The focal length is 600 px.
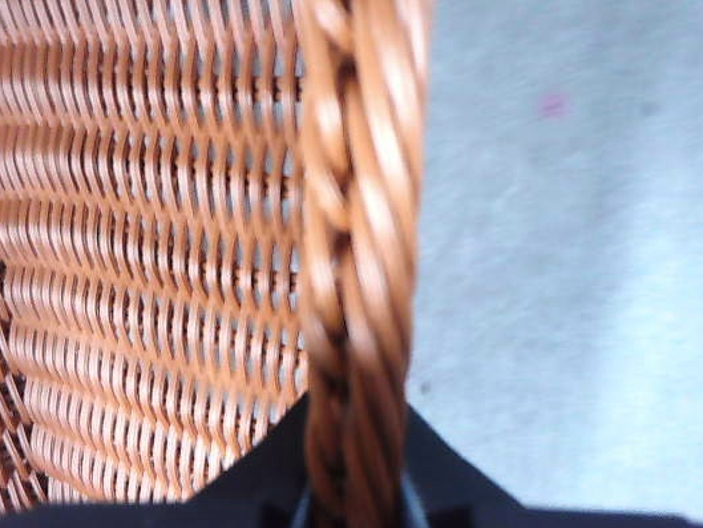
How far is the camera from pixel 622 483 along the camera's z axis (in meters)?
0.257

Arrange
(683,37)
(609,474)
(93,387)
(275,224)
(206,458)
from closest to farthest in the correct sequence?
(275,224) → (206,458) → (93,387) → (683,37) → (609,474)

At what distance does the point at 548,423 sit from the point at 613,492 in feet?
0.129

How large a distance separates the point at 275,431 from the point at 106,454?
13.6 centimetres

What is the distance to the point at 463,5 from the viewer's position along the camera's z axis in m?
0.259

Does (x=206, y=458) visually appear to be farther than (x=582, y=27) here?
No

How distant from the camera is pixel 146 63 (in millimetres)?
179

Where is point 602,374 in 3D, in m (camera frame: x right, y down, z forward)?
(0.107, 0.047, 0.255)

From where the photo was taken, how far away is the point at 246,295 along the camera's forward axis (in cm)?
17.3

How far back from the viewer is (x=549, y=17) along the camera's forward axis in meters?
0.250

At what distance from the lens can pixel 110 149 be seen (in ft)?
0.622

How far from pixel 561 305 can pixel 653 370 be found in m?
0.045

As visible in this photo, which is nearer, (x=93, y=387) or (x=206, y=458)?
(x=206, y=458)

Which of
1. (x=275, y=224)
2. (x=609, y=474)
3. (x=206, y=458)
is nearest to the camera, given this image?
(x=275, y=224)

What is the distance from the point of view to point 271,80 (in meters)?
0.161

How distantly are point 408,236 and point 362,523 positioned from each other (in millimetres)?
42

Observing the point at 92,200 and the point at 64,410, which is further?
the point at 64,410

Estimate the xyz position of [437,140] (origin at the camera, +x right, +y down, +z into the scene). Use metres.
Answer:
(0.038, -0.055, 0.267)

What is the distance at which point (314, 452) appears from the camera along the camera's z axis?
8.6cm

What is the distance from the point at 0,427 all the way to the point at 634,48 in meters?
0.289

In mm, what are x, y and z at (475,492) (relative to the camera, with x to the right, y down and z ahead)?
(17, 32, 82)

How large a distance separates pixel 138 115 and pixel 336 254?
0.418 feet

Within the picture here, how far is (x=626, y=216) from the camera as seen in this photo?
0.247 meters
